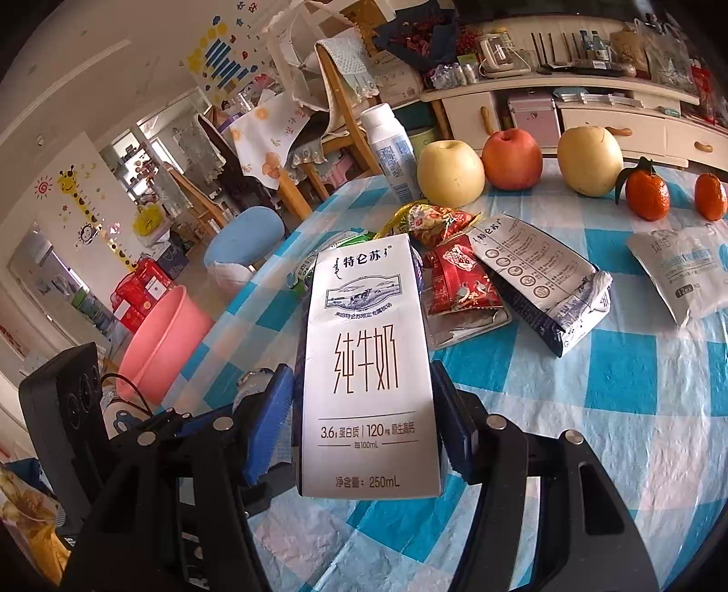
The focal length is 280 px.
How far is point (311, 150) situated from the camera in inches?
51.89

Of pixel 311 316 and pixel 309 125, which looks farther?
pixel 309 125

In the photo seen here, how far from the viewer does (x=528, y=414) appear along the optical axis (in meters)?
0.13

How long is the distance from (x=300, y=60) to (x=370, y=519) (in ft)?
5.73

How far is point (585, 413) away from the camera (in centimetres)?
11.1

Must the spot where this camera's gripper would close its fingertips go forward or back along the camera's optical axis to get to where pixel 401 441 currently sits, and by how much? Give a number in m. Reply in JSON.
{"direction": "back", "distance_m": 0.042}

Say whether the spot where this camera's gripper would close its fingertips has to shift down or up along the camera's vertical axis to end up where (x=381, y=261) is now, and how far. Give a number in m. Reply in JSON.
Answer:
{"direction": "up", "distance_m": 0.055}

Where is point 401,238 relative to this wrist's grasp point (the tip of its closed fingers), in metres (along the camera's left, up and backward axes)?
(-0.022, 0.069, -0.020)

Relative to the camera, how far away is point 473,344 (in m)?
0.18

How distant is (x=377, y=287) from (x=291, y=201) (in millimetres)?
1422

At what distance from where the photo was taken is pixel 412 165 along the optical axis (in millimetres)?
311

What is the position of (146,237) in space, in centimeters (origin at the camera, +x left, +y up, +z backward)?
(246.3, 69.6, -247.9)

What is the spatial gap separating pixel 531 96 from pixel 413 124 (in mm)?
656

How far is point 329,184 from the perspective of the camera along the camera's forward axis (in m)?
1.69

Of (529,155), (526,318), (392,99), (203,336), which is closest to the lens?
(526,318)

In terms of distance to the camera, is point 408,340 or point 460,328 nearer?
point 408,340

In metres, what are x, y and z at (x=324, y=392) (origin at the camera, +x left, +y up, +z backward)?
(0.014, -0.038, -0.107)

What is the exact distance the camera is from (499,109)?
37.05 inches

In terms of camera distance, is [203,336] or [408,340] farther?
[203,336]

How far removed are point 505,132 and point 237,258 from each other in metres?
0.67

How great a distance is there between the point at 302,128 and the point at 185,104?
13.847 feet

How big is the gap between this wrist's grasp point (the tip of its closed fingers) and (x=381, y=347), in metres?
0.03

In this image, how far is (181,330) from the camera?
0.34 metres

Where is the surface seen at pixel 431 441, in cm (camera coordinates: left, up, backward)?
(-2.5, -4.9, -8.5)

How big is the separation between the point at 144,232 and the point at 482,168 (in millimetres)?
3445

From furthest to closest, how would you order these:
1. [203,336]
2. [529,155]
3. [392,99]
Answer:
[392,99] → [203,336] → [529,155]

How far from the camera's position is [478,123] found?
1019 millimetres
